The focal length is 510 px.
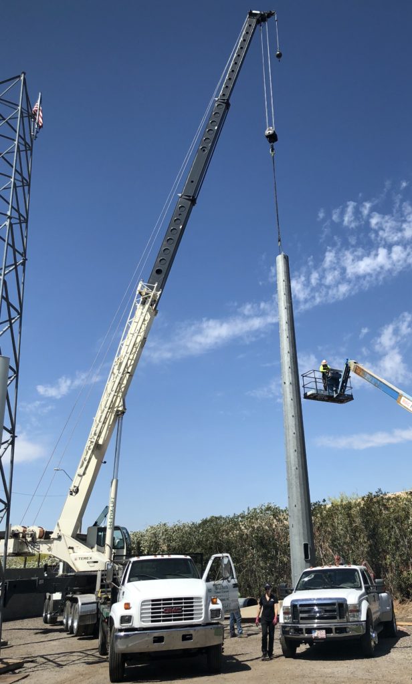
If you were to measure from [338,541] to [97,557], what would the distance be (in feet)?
35.7

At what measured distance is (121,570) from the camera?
491 inches

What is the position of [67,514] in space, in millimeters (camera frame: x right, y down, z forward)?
(-5066, 6311, 18484)

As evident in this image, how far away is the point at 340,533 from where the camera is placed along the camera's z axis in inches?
886

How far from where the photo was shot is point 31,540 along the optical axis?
771 inches

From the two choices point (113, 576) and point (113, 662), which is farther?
point (113, 576)

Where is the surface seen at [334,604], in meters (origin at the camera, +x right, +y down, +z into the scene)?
(2.59, 5.33, 10.25)

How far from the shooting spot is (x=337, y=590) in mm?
10883

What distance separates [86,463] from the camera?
1892 cm

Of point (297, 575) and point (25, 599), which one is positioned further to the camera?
point (25, 599)

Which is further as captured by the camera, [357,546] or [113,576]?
[357,546]

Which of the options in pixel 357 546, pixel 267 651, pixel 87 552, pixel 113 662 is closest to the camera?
pixel 113 662

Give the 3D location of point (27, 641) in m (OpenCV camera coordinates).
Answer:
(-5.48, 9.19, 15.52)

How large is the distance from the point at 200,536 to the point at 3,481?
17.9 meters

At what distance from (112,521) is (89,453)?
2.60m

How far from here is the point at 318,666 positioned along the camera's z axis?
31.4ft

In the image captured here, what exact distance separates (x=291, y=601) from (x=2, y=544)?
44.4 feet

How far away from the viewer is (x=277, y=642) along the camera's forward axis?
43.7 feet

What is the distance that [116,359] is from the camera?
19.9 meters

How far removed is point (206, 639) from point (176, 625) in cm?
59

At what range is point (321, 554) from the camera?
23.4 metres

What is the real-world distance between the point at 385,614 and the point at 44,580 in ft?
41.6

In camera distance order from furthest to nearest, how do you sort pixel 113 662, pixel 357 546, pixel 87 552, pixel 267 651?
pixel 357 546
pixel 87 552
pixel 267 651
pixel 113 662
